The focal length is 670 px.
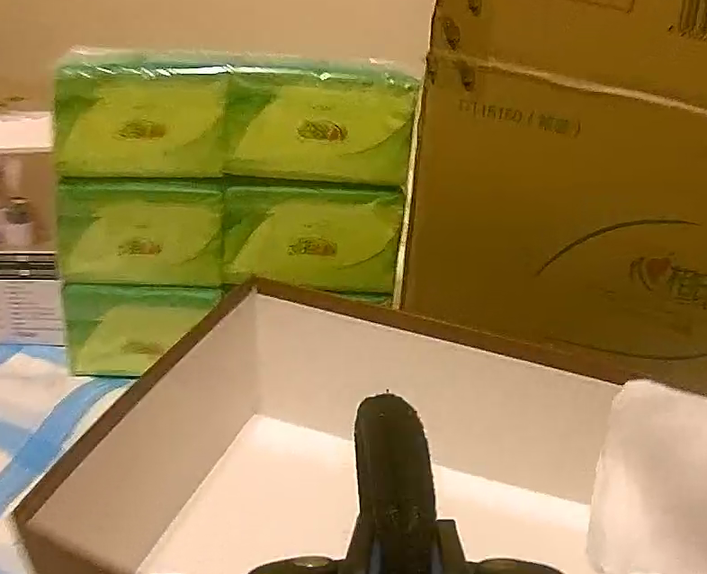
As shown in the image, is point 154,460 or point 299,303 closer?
point 154,460

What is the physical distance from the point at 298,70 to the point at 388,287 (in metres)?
0.179

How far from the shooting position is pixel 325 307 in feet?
1.464

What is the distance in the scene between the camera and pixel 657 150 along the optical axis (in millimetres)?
398

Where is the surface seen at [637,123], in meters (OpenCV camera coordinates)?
(0.179, -0.109, 0.396)

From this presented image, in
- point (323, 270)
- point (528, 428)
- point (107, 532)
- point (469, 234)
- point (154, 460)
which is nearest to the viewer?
point (107, 532)

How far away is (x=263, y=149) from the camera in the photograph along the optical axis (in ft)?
1.562

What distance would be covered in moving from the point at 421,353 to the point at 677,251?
0.189 meters

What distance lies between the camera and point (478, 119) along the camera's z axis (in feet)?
1.428

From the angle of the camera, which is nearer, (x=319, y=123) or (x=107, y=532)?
(x=107, y=532)

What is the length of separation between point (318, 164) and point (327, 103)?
0.045 meters

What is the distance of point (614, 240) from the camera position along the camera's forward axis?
17.10 inches

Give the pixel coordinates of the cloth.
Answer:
(681, 482)

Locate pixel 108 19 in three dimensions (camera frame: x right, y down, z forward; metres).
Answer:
(-0.442, -0.486, 1.084)

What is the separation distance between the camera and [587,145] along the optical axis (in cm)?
41.5

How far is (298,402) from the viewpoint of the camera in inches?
19.32

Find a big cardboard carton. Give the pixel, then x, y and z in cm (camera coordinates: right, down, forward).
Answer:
[688,185], at (21.7, -7.1, 39.9)

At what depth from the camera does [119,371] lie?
53.2cm

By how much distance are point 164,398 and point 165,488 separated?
0.061m
